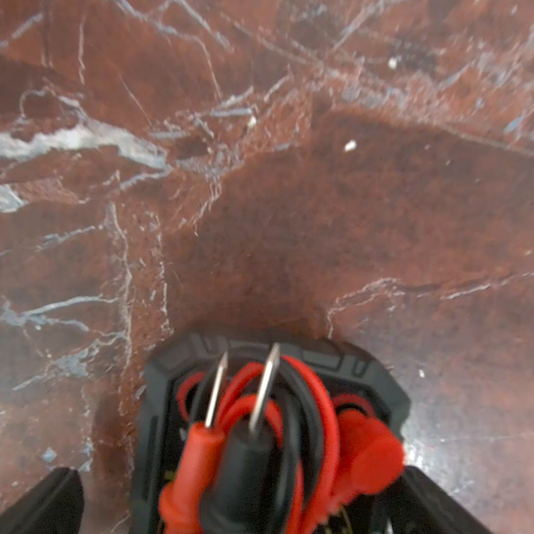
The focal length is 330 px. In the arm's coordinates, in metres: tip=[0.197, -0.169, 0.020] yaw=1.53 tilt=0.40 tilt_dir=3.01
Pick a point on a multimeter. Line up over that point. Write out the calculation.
Multimeter: pixel (254, 453)
Going straight down, the gripper lands at: (232, 457)
Offset right in the picture ≈ 0.002 m
Offset up in the picture ≈ 0.029 m
Picture right, in the arm's axes = (cos(yaw), sin(yaw)) = (cos(1.53), sin(1.53)) = (0.041, 0.999)
Picture up, in the arm's axes = (-sin(yaw), cos(yaw)) = (-0.999, 0.041)
Move = offset right × picture right + offset up × picture up = 0.002 × (0.041, 0.999) + 0.029 × (-0.999, 0.041) = (-0.029, 0.003) m
New position = tip + move = (0.197, -0.169) + (-0.029, 0.003) = (0.168, -0.166) m
Length of the move = √((-0.029)² + 0.003²) = 0.029 m
Lined up already (within 0.02 m)? 0.029 ≥ 0.02, so no
